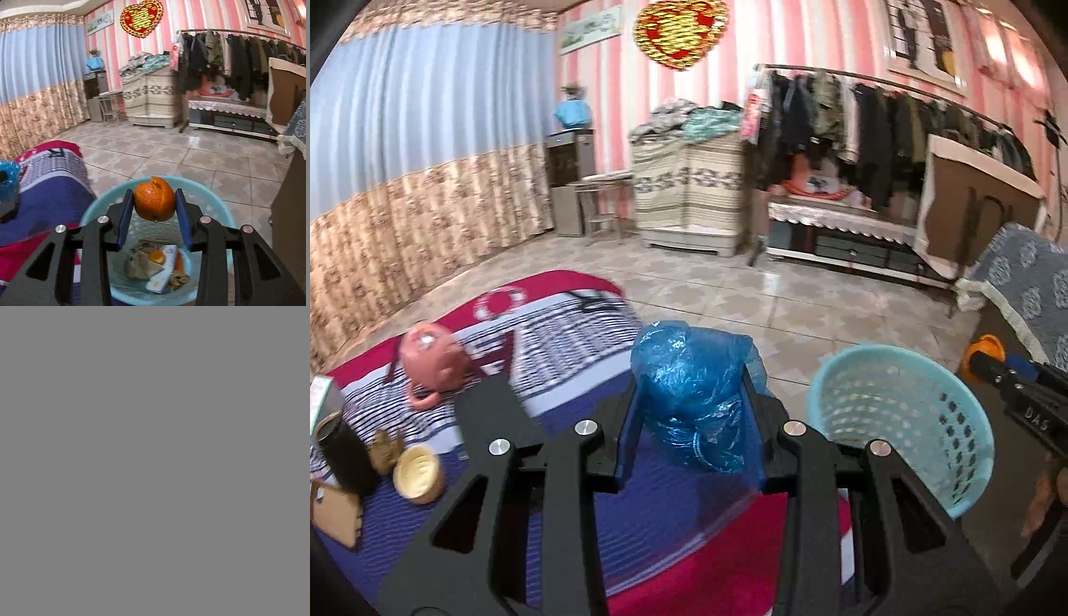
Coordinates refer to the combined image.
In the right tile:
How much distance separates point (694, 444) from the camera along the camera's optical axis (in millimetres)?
99

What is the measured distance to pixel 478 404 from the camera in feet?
0.72

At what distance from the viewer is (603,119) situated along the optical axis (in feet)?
7.46

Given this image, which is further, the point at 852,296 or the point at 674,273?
the point at 674,273

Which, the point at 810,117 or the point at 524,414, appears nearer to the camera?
the point at 524,414

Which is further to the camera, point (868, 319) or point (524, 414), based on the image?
point (868, 319)

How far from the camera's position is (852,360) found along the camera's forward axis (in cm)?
31.8

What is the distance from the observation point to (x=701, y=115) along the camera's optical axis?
162.8cm

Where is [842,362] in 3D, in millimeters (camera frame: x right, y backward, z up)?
(182, -309, -72)

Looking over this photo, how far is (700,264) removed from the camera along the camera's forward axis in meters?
1.88

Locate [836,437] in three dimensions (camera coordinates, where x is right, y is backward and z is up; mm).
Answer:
(227, -374, -208)

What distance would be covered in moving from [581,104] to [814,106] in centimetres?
205.6

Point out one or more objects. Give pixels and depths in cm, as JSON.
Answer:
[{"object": "crumpled blue plastic bag", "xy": [694, 384], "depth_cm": 10.2}, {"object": "basket", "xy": [903, 417], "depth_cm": 31.9}, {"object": "striped bed", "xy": [575, 332], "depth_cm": 33.7}]

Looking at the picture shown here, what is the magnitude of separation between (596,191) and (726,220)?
1.22 meters

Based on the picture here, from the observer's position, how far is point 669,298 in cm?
149.2

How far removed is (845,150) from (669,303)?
1342 millimetres

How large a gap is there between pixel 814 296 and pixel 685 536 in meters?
1.54

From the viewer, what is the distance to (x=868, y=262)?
166.7cm
